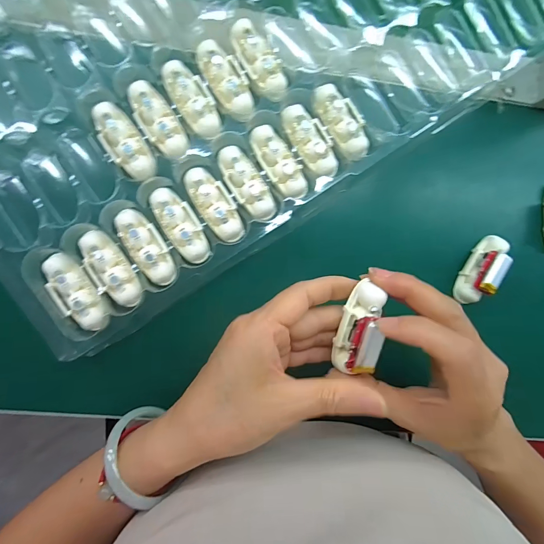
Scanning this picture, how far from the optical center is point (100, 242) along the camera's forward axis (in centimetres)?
24.5

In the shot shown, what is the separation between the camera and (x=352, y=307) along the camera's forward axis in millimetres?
196

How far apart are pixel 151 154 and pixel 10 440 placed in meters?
1.42

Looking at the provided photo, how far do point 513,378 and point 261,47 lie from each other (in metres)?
0.58

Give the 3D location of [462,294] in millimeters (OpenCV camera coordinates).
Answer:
(163, 19, 274)

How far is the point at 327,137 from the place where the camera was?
261 mm

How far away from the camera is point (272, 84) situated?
0.25m

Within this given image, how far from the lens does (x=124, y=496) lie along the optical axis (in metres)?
0.19

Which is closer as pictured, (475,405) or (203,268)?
(475,405)

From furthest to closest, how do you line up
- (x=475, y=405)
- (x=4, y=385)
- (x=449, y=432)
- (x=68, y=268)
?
(x=4, y=385)
(x=68, y=268)
(x=449, y=432)
(x=475, y=405)

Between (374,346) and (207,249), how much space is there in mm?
144

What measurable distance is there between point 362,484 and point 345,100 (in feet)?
0.92

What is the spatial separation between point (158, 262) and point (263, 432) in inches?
5.65

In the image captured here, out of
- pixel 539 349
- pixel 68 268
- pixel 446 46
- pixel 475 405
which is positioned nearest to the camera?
pixel 475 405

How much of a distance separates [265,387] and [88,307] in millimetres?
151

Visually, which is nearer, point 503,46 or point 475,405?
point 475,405

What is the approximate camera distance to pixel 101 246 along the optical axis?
0.24 meters

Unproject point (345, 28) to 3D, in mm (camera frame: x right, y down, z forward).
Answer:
(61, -202, 265)

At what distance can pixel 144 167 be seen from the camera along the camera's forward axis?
0.792ft

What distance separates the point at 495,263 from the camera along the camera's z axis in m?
0.26

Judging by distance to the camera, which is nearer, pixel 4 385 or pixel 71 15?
pixel 71 15

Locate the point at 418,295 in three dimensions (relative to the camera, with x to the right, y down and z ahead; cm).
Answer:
(8.4, 1.4, 18.4)

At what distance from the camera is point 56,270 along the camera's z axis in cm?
23.3
